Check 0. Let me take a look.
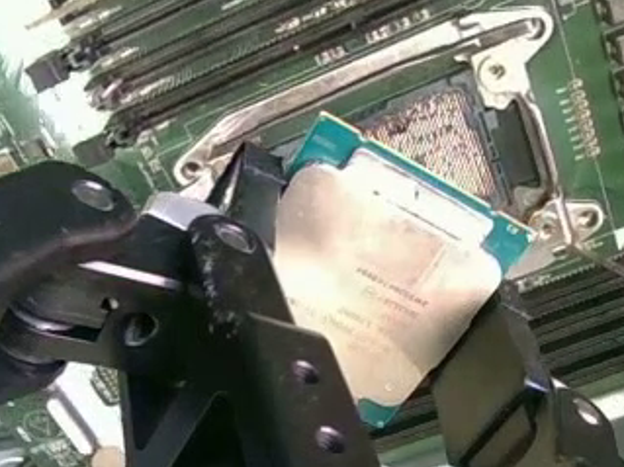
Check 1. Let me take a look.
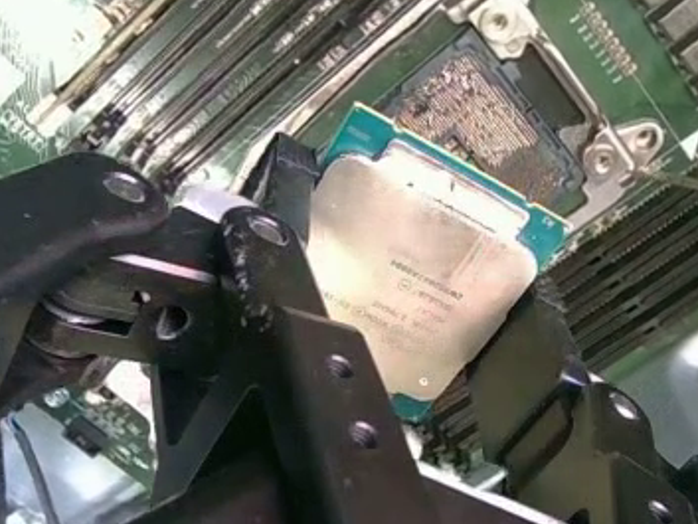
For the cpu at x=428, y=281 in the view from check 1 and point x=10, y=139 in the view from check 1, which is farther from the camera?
Point x=10, y=139 in the view from check 1.

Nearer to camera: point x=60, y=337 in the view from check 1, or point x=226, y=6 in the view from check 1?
Point x=60, y=337 in the view from check 1.

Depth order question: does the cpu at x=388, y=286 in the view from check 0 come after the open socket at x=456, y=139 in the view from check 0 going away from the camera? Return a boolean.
False

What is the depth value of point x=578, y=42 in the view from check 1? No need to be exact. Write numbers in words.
Twenty centimetres.

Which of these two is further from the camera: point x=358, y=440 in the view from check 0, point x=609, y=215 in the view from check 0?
Point x=609, y=215 in the view from check 0.

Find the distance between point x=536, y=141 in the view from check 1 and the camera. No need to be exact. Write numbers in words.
Twenty centimetres.

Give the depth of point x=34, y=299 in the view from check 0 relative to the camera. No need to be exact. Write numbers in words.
Ten centimetres.

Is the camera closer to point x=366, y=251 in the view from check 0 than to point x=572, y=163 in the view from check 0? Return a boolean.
True

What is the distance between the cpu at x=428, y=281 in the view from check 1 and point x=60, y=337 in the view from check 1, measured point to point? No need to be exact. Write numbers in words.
Seven centimetres.

